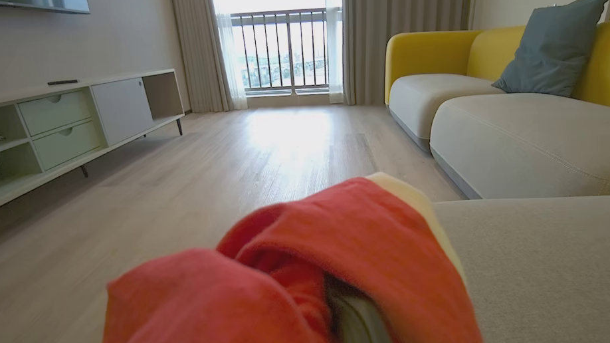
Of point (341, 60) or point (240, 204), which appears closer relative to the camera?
point (240, 204)

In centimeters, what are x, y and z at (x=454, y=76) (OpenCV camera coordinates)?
(96.3, -60.9, 212.2)

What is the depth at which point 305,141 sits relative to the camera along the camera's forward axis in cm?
230.3

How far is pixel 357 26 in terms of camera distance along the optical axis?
346.4cm

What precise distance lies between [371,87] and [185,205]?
2724 mm

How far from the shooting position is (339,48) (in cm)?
362.9

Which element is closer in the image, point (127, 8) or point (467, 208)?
point (467, 208)

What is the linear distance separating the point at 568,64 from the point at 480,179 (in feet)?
2.47

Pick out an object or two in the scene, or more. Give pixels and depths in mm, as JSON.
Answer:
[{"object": "low cabinet", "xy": [62, 129], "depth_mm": 1531}]

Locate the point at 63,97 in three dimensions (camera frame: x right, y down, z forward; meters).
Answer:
(-1.089, -0.333, 1.540)

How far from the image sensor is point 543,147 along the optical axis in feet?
2.61

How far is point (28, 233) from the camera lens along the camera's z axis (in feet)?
4.36

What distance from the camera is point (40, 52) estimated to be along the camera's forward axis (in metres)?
1.84

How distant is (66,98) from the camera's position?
155.5cm

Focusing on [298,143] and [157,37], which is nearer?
[298,143]

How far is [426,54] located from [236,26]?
2074 mm

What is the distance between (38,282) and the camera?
1022 mm

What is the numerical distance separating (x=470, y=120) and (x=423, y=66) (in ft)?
5.54
